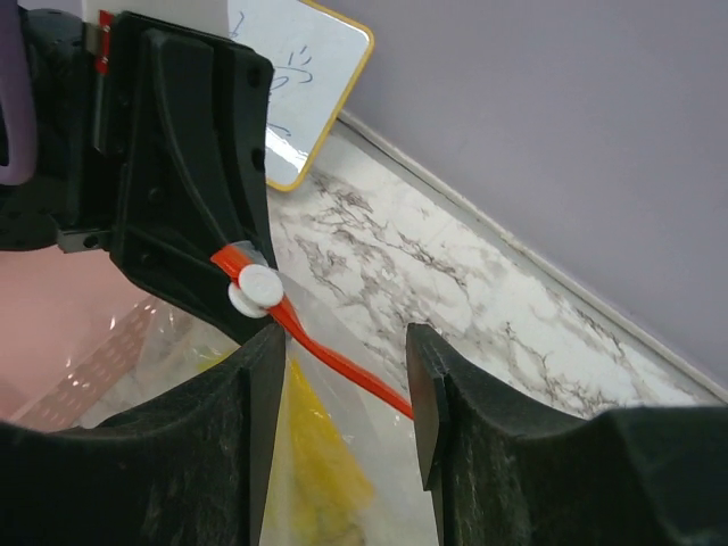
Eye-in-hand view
So if the white slider @ (258, 292) were to go to where the orange zip strip @ (231, 258) is, what's that move in the camera's left/right, up/down and forward/back? (Unit: inches) 0.4 inches to the left, 0.5 inches up and 0.0 inches back
Does the white slider have a width smaller than 0.3 inches? Yes or no? no
